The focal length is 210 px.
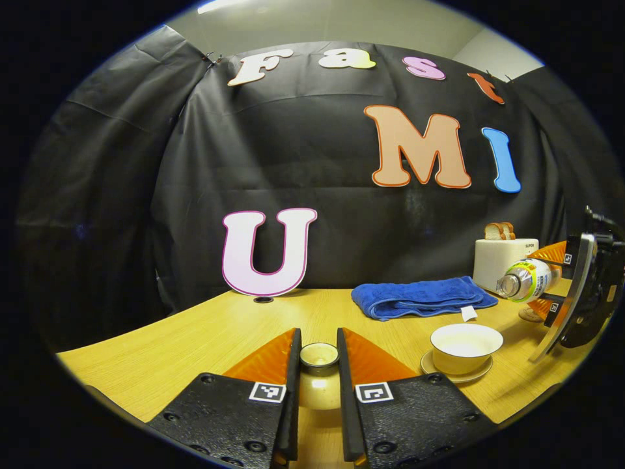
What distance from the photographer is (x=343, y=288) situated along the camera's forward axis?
61.7 cm

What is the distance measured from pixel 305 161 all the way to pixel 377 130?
256 millimetres

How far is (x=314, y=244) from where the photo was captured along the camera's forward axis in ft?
2.033

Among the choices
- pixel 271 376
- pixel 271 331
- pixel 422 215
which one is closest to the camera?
pixel 271 376

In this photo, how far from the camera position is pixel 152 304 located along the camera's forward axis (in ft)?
1.987

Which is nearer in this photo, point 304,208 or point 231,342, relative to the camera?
point 231,342

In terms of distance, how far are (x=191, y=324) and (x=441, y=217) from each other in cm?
71.6

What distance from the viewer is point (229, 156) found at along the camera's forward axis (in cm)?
63.5

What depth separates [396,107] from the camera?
54.5 centimetres

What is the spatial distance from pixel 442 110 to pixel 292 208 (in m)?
0.678

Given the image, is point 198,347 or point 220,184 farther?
point 220,184

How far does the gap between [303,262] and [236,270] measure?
0.197m

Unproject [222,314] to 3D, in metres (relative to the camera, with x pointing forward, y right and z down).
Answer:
(0.396, -0.198, 0.197)

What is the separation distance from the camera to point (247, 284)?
56.3cm

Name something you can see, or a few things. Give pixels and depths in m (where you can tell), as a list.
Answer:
- teacup lid (318, 356)
- toaster (500, 256): 0.366 m
- water bottle (524, 279)
- blue towel (419, 298): 0.411 m
- open teacup (466, 344)

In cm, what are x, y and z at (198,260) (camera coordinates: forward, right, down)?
(63.4, -39.1, 10.1)

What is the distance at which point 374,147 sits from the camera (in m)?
0.565

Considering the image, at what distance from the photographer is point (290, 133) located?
1.974ft
